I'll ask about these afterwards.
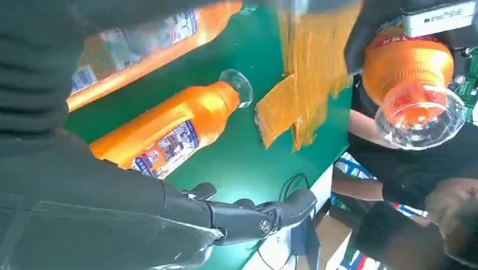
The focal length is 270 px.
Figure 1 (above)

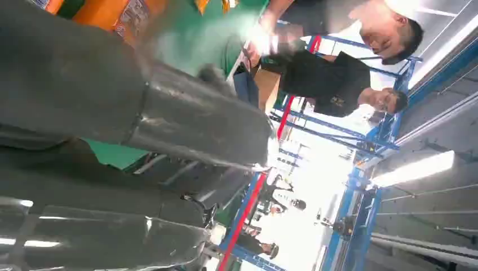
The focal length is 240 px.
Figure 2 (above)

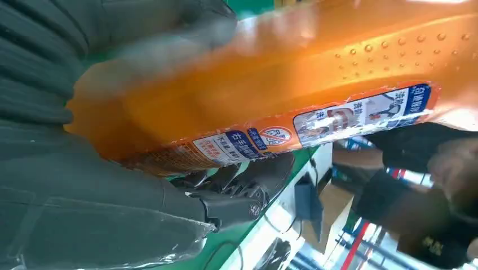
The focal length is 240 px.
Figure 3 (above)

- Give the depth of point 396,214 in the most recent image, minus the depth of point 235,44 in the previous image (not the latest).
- 0.573m
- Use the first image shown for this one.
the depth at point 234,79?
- 0.421m
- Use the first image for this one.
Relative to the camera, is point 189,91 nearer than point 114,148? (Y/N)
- N
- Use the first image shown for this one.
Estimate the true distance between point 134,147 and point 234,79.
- 0.188m
